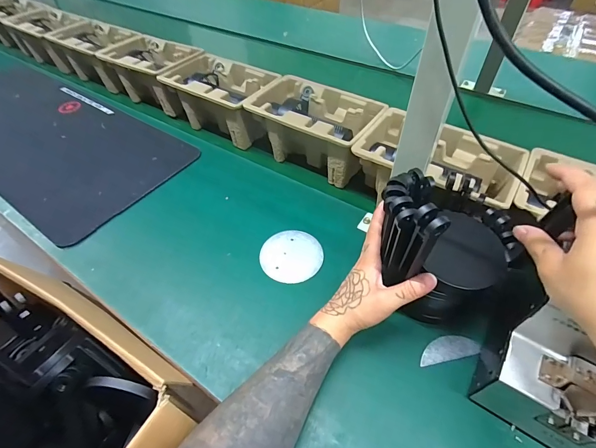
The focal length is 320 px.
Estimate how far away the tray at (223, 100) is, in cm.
69.6
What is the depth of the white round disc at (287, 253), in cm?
48.7
